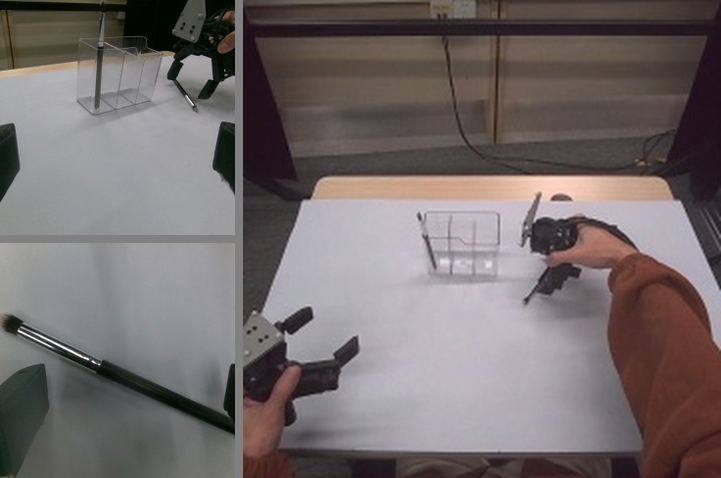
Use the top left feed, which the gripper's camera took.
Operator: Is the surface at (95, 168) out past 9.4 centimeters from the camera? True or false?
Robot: True.
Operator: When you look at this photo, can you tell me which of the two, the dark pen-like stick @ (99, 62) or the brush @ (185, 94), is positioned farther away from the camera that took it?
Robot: The brush.
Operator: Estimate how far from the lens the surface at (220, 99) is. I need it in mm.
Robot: About 439 millimeters.
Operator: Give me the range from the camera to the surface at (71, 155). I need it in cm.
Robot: About 24.6 centimeters.
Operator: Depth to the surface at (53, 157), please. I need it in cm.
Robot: About 23.8 centimeters.
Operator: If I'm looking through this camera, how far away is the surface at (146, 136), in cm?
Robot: About 29.9 centimeters.
